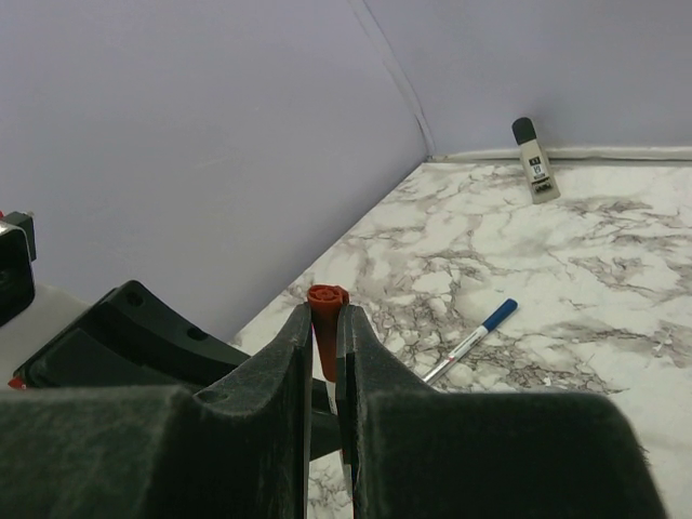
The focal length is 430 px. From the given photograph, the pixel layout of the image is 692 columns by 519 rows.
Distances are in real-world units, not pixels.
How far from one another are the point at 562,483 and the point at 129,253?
2.216 ft

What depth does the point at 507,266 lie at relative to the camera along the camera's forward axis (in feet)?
1.599

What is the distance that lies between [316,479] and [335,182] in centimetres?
50.4

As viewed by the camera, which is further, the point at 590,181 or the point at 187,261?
the point at 187,261

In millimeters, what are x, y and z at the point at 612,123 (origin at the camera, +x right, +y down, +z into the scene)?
(337, -176, 537)

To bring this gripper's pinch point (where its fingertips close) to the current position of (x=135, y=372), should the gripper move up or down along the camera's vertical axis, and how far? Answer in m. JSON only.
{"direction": "down", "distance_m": 0.027}

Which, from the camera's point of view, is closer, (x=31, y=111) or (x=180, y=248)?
(x=31, y=111)

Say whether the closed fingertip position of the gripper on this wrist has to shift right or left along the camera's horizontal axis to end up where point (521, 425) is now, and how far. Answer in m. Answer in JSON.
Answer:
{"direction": "right", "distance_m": 0.020}

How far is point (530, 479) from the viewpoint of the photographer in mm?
30

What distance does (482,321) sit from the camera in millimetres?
445

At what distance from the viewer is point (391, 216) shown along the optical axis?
0.723 meters

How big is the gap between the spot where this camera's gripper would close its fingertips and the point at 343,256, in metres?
0.555

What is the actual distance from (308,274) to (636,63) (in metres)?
0.523

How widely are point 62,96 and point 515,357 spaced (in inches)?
24.28

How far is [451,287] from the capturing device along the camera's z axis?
0.510 metres

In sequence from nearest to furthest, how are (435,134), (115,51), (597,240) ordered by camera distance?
(597,240), (115,51), (435,134)

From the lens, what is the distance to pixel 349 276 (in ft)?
2.128

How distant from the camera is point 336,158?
2.480 feet

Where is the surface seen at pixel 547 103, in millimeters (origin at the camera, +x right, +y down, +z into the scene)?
(276, -219, 584)

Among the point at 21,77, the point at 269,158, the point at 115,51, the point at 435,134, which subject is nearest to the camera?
the point at 21,77

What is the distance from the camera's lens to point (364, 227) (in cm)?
74.1

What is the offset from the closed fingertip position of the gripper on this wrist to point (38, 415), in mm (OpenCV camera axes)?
(-18, -6, -116)

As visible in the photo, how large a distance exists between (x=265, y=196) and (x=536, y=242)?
0.423 m

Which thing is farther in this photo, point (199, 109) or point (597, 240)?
point (199, 109)

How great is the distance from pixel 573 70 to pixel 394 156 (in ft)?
1.150

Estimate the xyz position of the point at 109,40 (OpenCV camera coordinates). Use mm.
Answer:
(-312, -289, 551)

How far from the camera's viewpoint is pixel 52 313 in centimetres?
17.5
